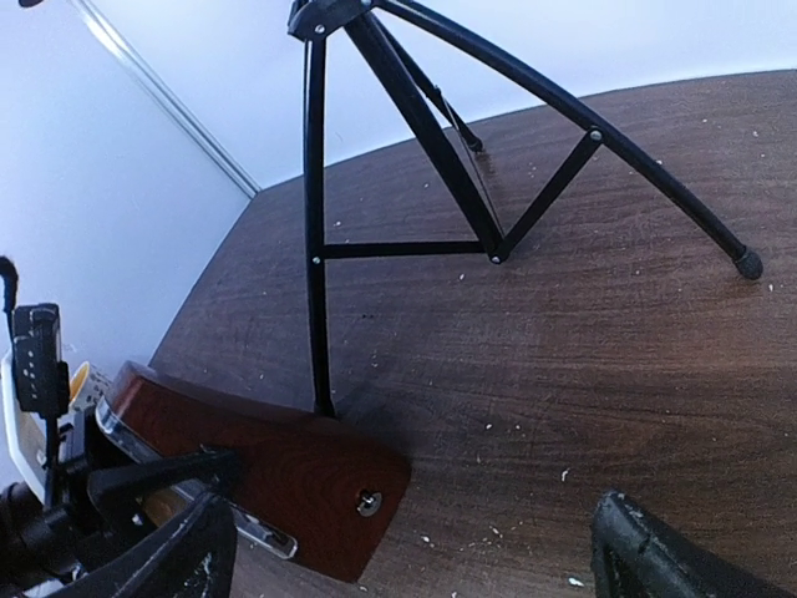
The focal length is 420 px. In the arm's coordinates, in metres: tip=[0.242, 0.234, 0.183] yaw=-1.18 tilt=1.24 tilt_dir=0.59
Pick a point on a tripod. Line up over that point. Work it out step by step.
Tripod: pixel (316, 19)
Where the gripper would land: (564, 569)
Gap right in the picture ≈ -0.006 m
Gap up in the picture ≈ 0.225 m
Picture right, in the arm's axes = (cos(yaw), sin(yaw)) = (cos(-1.18), sin(-1.18)) = (0.381, -0.925)
Picture up, in the arm's axes = (-sin(yaw), cos(yaw)) = (0.925, 0.381)
Move = gap right × picture right + gap up × picture up = -0.006 × (0.381, -0.925) + 0.225 × (0.925, 0.381) = (0.206, 0.091) m
Goal = tip + move = (0.242, 0.234) + (0.206, 0.091) = (0.448, 0.325) m
Length of the move = √(0.206² + 0.091²) = 0.225 m
Lined up before the move (within 0.02 m)? 0.225 ≥ 0.02, so no
